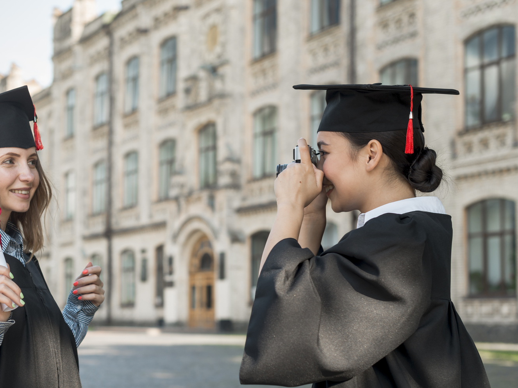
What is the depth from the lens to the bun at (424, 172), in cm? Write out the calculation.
Edges: (425, 146), (424, 192)
True size across the line of sight ≈ 8.8 cm
Size in pixels = √((425 - 424)² + (192 - 146)²) = 46 px
Focal length ≈ 1000 px
Depth = focal length · true size / size in pixels = 1000 · 8.8 / 46 = 191.3 cm
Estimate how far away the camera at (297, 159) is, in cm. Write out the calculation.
Edges: (276, 167), (324, 152)
True size across the line of sight ≈ 9.7 cm
Size in pixels = √((324 - 276)² + (167 - 152)²) = 50 px
Depth = focal length · true size / size in pixels = 1000 · 9.7 / 50 = 194.0 cm
